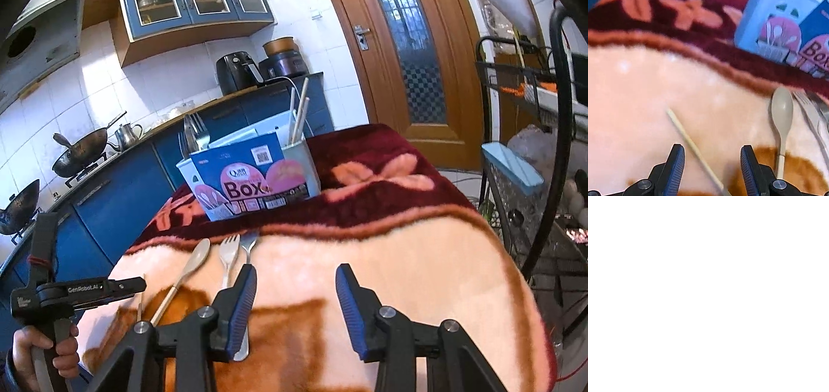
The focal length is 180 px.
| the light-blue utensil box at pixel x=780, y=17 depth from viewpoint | 18.5 cm |
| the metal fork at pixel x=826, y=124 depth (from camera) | 19.4 cm |
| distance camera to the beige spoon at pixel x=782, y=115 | 17.5 cm |
